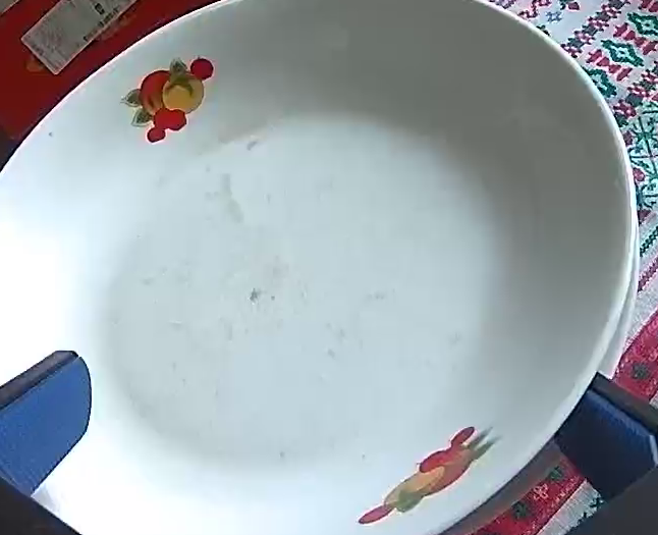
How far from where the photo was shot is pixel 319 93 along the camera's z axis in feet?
0.68

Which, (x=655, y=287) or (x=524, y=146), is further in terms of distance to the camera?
(x=655, y=287)

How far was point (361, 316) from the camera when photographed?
0.18m

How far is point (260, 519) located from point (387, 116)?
10.8cm

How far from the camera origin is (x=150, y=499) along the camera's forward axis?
161 millimetres

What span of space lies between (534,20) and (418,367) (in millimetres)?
145

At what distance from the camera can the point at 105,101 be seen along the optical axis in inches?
8.02

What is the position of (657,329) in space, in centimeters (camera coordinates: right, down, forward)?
(9.0, 1.8, 19.4)

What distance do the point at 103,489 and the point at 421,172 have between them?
0.11 metres

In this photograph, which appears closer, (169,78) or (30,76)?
(169,78)

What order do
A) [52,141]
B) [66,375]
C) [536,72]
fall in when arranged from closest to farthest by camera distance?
[66,375]
[536,72]
[52,141]

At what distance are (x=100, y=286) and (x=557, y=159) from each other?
0.12 meters

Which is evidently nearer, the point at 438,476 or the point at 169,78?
the point at 438,476

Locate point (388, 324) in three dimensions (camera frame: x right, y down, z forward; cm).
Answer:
(1.4, 1.4, 17.9)

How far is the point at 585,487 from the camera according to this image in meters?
0.18

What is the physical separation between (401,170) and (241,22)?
0.06 metres

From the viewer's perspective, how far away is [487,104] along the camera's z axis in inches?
7.28

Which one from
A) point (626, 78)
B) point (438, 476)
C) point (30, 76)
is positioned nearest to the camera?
point (438, 476)

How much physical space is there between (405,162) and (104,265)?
85 millimetres

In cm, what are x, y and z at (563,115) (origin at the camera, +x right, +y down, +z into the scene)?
(5.5, -3.5, 16.8)

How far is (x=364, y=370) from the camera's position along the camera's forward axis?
0.17m

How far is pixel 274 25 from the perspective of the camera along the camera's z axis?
0.20 metres

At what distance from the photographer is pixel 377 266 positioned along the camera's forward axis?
0.19m
